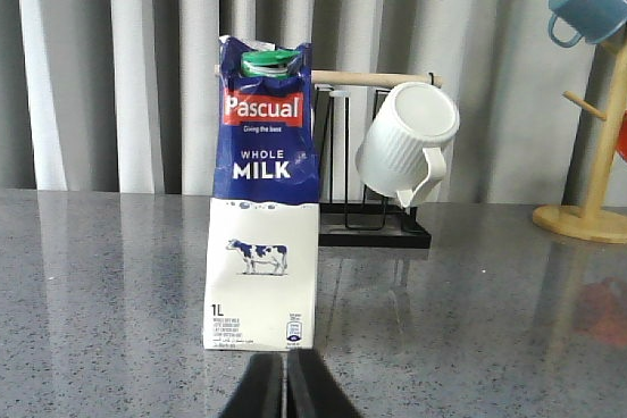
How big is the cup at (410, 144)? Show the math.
Physical size ≈ 11.8 cm
Edge pixels: (383, 194), (440, 91)
Size in the image = sqrt((440 - 383)^2 + (194 - 91)^2) = 118 px
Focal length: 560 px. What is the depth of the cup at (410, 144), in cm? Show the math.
Distance from the camera = focal length * physical size / size in the image = 560 * 11.8 / 118 = 56.0 cm
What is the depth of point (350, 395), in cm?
34.1
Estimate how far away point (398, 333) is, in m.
0.420
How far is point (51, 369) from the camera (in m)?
0.349
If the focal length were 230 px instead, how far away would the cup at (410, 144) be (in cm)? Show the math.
Distance from the camera = focal length * physical size / size in the image = 230 * 11.8 / 118 = 23.0 cm
